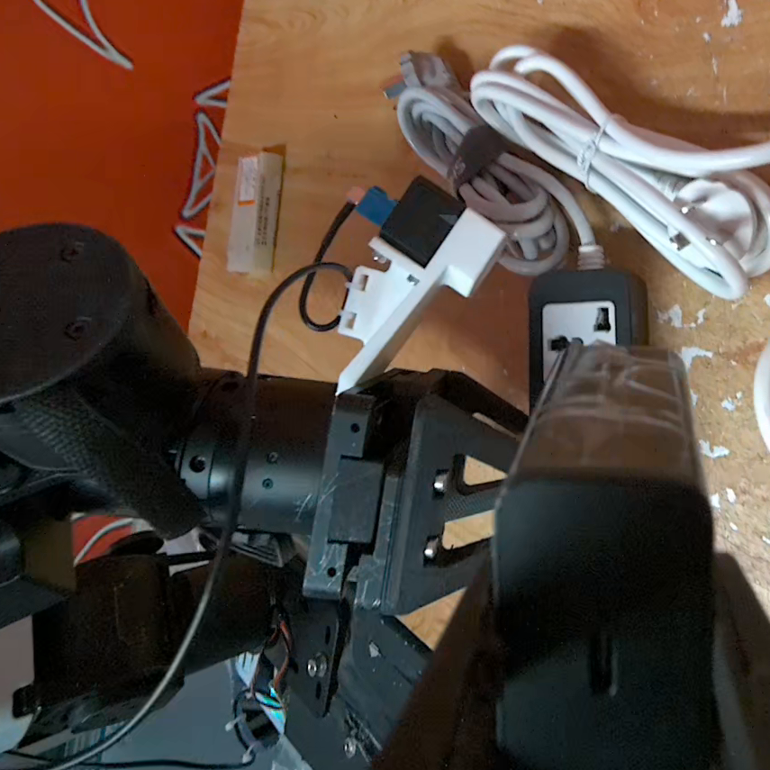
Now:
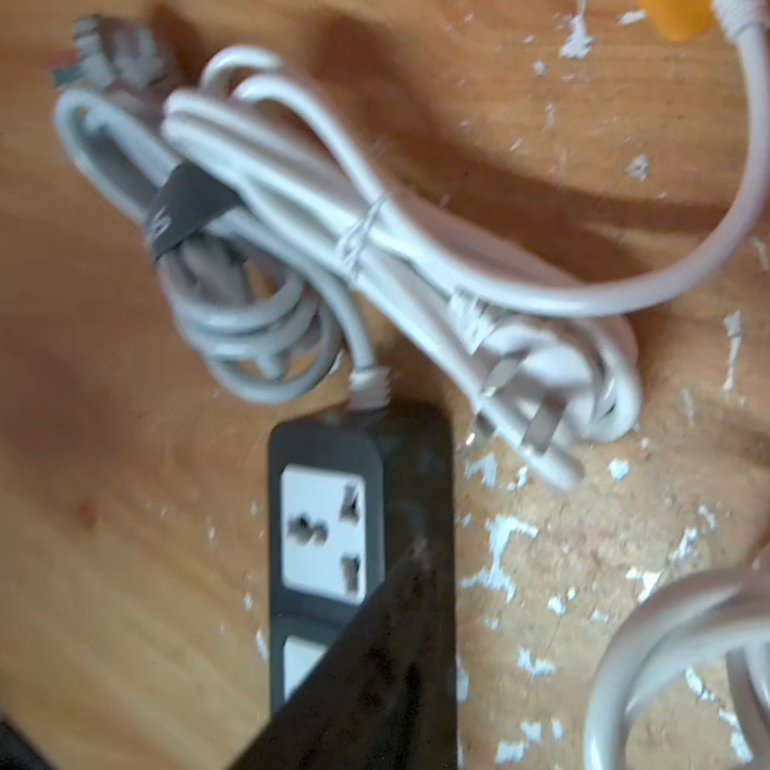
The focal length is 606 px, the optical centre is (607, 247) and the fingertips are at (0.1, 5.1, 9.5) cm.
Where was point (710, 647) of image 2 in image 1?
out of view
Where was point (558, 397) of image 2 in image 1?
[728, 227]
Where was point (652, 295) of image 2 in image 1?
out of view
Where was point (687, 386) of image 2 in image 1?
out of view
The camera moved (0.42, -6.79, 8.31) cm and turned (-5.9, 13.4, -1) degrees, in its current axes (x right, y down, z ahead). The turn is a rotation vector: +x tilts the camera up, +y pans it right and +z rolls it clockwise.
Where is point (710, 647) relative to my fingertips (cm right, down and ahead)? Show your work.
In image 1: out of view, so can't triangulate
Depth by eye ≈ 12.5 cm
Right of the camera ≈ 2.1 cm
Down from the camera ≈ 7.7 cm
Offset = (right, down, depth) − fingertips = (2.1, 7.7, 12.5) − (0.1, 5.1, 9.5) = (2.0, 2.6, 3.0) cm
Between the fingers? no
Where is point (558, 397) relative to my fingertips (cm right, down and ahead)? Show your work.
In image 1: (728, 227)
Lens distortion: small
Corrected for the turn = (728, 227) rotated by (5.9, -13.4, 1) degrees = (586, 166)
Shift in y = 166 − 397 = -231 px
Pixels from centre = 166 − 247 = -81 px
Depth = (focal length × move down − pixels from centre × move ahead) / shift = (606 × (-6.79) − (-81) × 8.31) / (-231) = (-4114.74 − (-673.11)) / (-231) = -3441.63 / (-231) = 14.9 cm
Right of the camera ≈ -1.2 cm
Down from the camera ≈ 3.5 cm
Offset = (right, down, depth) − fingertips = (-1.2, 3.5, 14.9) − (0.1, 5.1, 9.5) = (-1.3, -1.6, 5.4) cm
Between the fingers? no
